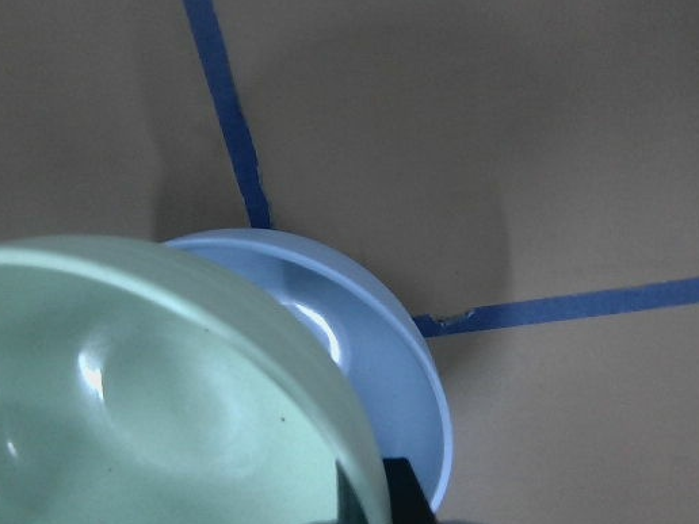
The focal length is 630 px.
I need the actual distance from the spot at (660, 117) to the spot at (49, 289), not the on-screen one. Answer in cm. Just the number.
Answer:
18.6
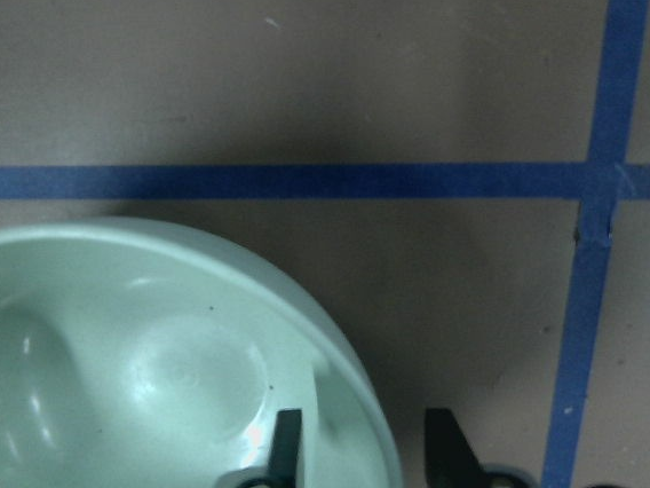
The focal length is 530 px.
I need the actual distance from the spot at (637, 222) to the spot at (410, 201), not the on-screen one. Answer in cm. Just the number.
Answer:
6.4
